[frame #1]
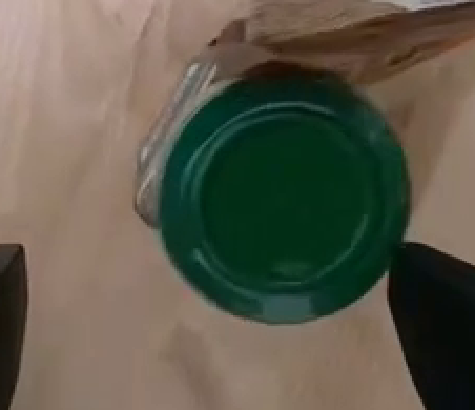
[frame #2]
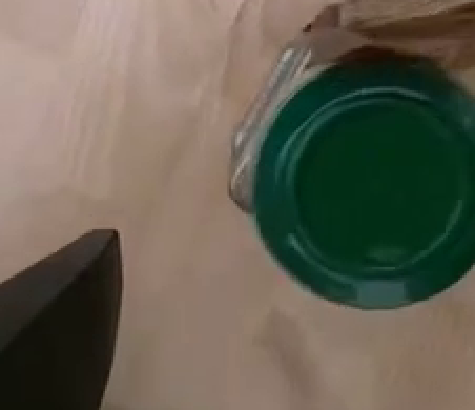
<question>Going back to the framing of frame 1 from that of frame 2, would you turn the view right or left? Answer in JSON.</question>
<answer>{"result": "right"}</answer>
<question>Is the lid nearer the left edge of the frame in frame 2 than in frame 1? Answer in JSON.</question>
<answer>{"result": "no"}</answer>
